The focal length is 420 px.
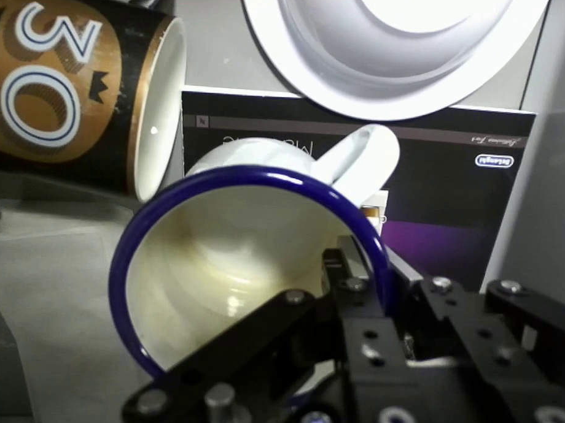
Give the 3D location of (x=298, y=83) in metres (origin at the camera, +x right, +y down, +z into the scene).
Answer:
(0.009, -0.073, 0.240)

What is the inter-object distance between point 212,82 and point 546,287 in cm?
23.5

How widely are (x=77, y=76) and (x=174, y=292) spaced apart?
0.316 feet

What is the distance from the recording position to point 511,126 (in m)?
0.253

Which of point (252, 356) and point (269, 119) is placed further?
point (269, 119)

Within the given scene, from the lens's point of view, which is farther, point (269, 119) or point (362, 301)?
point (269, 119)

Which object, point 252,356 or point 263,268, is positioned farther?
point 263,268

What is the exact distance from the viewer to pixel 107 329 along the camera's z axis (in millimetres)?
291

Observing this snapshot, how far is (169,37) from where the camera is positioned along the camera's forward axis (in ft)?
0.640

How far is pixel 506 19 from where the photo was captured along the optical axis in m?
0.230

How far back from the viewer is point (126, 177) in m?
0.176

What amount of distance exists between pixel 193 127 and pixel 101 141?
0.294ft

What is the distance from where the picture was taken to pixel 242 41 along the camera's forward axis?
0.765ft

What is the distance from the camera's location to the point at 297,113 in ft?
0.818

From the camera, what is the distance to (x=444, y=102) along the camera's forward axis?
0.246 metres

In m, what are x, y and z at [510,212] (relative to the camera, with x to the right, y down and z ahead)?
(0.149, 0.001, 0.277)

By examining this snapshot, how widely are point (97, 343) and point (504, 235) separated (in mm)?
291

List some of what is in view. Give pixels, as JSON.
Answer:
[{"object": "blue-rimmed white mug", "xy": [238, 256]}]
